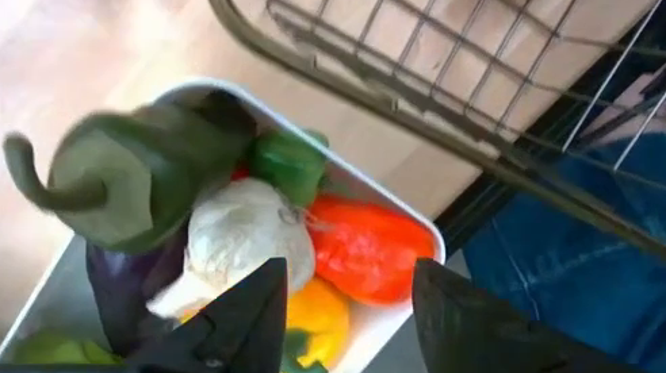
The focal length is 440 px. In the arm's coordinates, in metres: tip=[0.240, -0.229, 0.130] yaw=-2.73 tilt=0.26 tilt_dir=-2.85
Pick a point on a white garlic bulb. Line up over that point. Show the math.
White garlic bulb: at (245, 229)
Spot straight below the gripper: (286, 200)
Offset right in the image: about -0.016 m
Offset up in the image: about -0.005 m
Image right, in the arm's axes = (cos(yaw), sin(yaw)) = (cos(-2.73), sin(-2.73)) = (-0.916, -0.400)
Image up, in the arm's axes = (-sin(yaw), cos(yaw)) = (0.400, -0.916)
Move = offset right * image right + offset up * image up = -0.016 * (-0.916, -0.400) + (-0.005) * (0.400, -0.916) = (0.013, 0.011) m
New position = tip + move = (0.240, -0.229) + (0.013, 0.011) = (0.253, -0.218) m
Distance to move = sqrt(0.013^2 + 0.011^2) = 0.017 m
Lined up before the move (within 0.02 m)? 0.017 < 0.02, so yes
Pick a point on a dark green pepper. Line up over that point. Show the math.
Dark green pepper: at (137, 168)
Spot straight below the gripper: (286, 200)
Offset right in the image: about -0.045 m
Offset up in the image: about 0.029 m
Image right, in the arm's axes = (cos(yaw), sin(yaw)) = (cos(-2.73), sin(-2.73)) = (-0.916, -0.400)
Image up, in the arm's axes = (-sin(yaw), cos(yaw)) = (0.400, -0.916)
Move = offset right * image right + offset up * image up = -0.045 * (-0.916, -0.400) + 0.029 * (0.400, -0.916) = (0.053, -0.009) m
New position = tip + move = (0.240, -0.229) + (0.053, -0.009) = (0.293, -0.238) m
Distance to move = sqrt(0.053^2 + (-0.009)^2) = 0.054 m
Lined up before the move (within 0.02 m)? 0.054 >= 0.02, so no
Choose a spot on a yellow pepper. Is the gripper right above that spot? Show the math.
Yellow pepper: at (313, 331)
Spot straight below the gripper: (286, 200)
Offset right in the image: about 0.013 m
Offset up in the image: about -0.068 m
Image right, in the arm's axes = (cos(yaw), sin(yaw)) = (cos(-2.73), sin(-2.73)) = (-0.916, -0.400)
Image up, in the arm's axes = (-sin(yaw), cos(yaw)) = (0.400, -0.916)
Move = offset right * image right + offset up * image up = 0.013 * (-0.916, -0.400) + (-0.068) * (0.400, -0.916) = (-0.039, 0.057) m
New position = tip + move = (0.240, -0.229) + (-0.039, 0.057) = (0.201, -0.172) m
Distance to move = sqrt((-0.039)^2 + 0.057^2) = 0.069 m
Lined up (within 0.02 m)? 0.069 >= 0.02, so no
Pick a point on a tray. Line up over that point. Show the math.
Tray: at (371, 354)
Spot straight below the gripper: (286, 200)
Offset right in the image: about 0.039 m
Offset up in the image: about -0.081 m
Image right, in the arm's axes = (cos(yaw), sin(yaw)) = (cos(-2.73), sin(-2.73)) = (-0.916, -0.400)
Image up, in the arm's axes = (-sin(yaw), cos(yaw)) = (0.400, -0.916)
Move = offset right * image right + offset up * image up = 0.039 * (-0.916, -0.400) + (-0.081) * (0.400, -0.916) = (-0.068, 0.059) m
New position = tip + move = (0.240, -0.229) + (-0.068, 0.059) = (0.172, -0.170) m
Distance to move = sqrt((-0.068)^2 + 0.059^2) = 0.090 m
Lined up before the move (within 0.02 m)? 0.090 >= 0.02, so no
